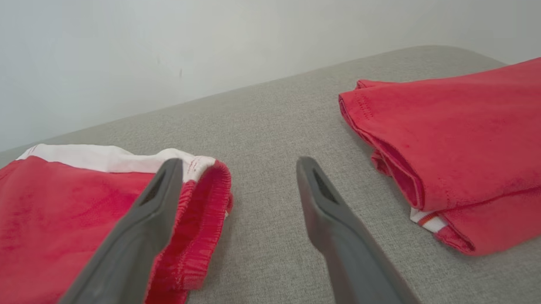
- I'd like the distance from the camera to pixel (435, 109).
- 219 mm
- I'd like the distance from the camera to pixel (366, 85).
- 282 mm
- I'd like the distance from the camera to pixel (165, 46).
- 495 mm
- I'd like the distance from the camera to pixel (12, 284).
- 154 mm
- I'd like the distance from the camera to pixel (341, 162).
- 230 mm
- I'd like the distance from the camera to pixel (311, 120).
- 283 mm
